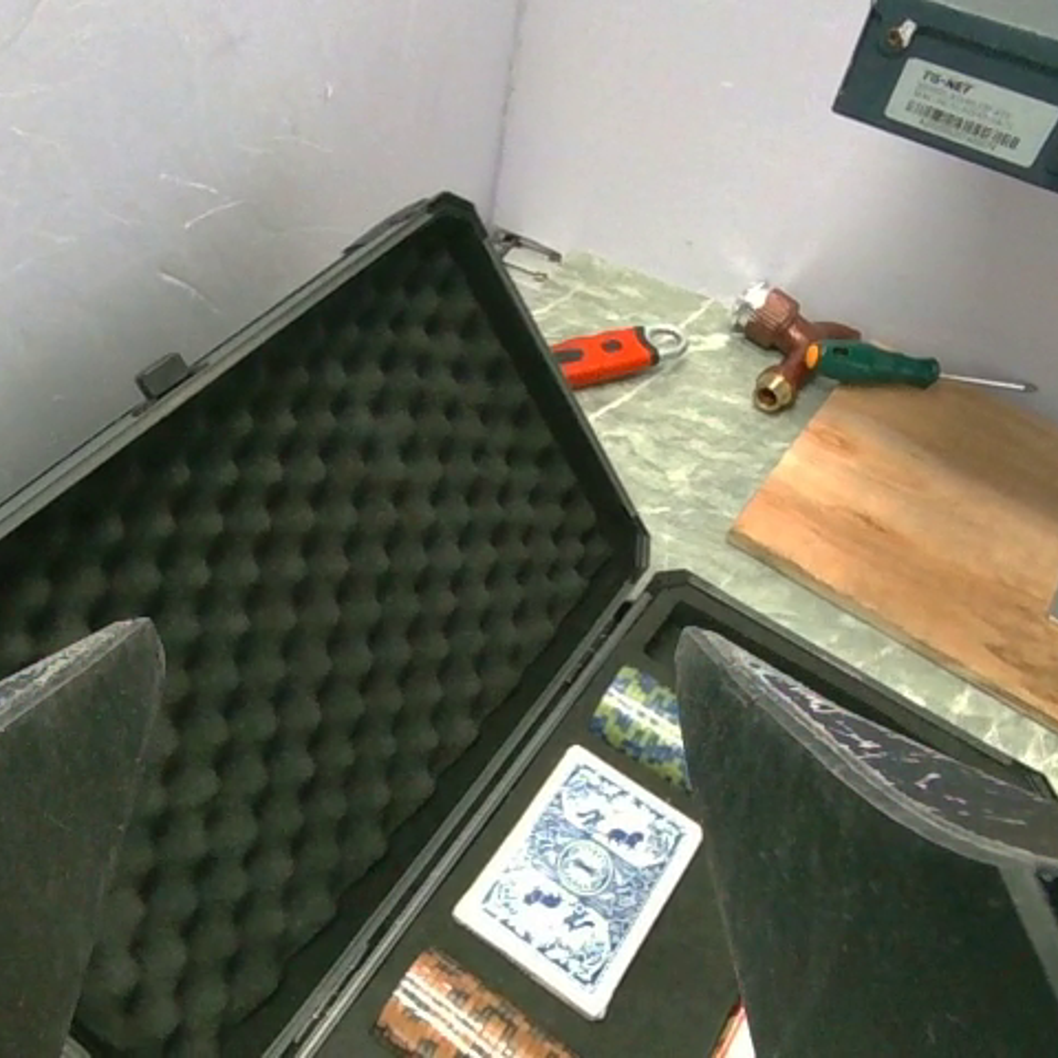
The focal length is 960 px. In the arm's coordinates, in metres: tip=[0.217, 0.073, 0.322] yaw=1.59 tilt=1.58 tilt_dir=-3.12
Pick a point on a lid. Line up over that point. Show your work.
Lid: pixel (349, 508)
Going straight down, the gripper lands at: (380, 1021)
Offset right in the picture ≈ -0.025 m
Offset up in the picture ≈ 0.185 m
Picture right, in the arm's axes = (cos(yaw), sin(yaw)) = (cos(1.59), sin(1.59)) = (-0.019, 1.000)
Picture up, in the arm's axes = (-sin(yaw), cos(yaw)) = (-1.000, -0.019)
Move = offset right · picture right + offset up · picture up = -0.025 · (-0.019, 1.000) + 0.185 · (-1.000, -0.019) = (-0.185, -0.029) m
Target = tip + move = (0.217, 0.073) + (-0.185, -0.029) = (0.032, 0.044) m
Length of the move = √((-0.185)² + (-0.029)²) = 0.187 m
Lined up already (within 0.02 m)? 0.187 ≥ 0.02, so no
